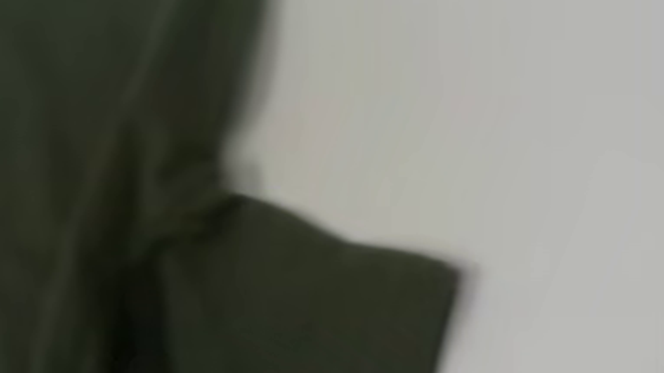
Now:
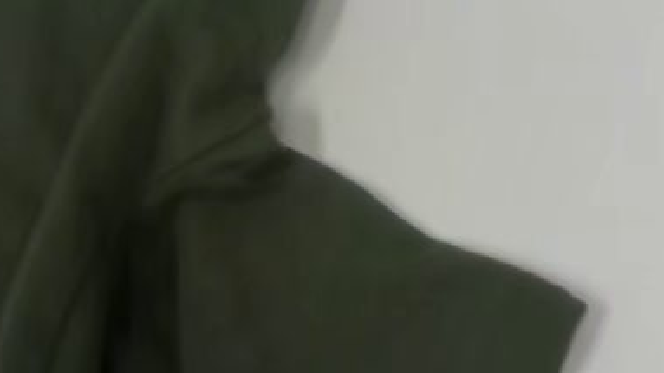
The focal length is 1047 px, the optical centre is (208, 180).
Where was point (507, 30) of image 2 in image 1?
[391, 74]
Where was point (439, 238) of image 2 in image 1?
[353, 241]
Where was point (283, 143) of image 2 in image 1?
[232, 191]
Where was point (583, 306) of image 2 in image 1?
[461, 272]
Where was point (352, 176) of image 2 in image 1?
[288, 205]
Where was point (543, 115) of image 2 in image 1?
[423, 134]
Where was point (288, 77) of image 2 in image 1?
[235, 138]
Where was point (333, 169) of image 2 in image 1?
[274, 202]
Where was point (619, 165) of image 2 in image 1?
[481, 162]
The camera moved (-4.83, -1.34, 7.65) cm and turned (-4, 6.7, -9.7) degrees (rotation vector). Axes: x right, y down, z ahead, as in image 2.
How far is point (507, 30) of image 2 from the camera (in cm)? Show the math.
Match in image 1: (391, 74)
Lens distortion: small
With the camera's turn undone = (391, 74) rotated by (4, -6.7, 9.7) degrees = (290, 24)
Disparity in x = 290 - 507 = -217 px
Pixels from centre = 290 - 208 = 82 px
Depth = (focal length × move right - pixels from centre × move ahead) / disparity = (1047 × (-4.83) - 82 × 7.65) / (-217) = (-5057.01 - 627.3) / (-217) = -5684.31 / (-217) = 26.2 cm
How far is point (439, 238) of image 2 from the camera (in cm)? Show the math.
Match in image 1: (353, 241)
Lens distortion: small
With the camera's turn undone = (353, 241) rotated by (4, -6.7, 9.7) degrees = (224, 181)
Disparity in x = 224 - 439 = -215 px
Pixels from centre = 224 - 208 = 16 px
Depth = (focal length × move right - pixels from centre × move ahead) / disparity = (1047 × (-4.83) - 16 × 7.65) / (-215) = (-5057.01 - 122.4) / (-215) = -5179.41 / (-215) = 24.1 cm
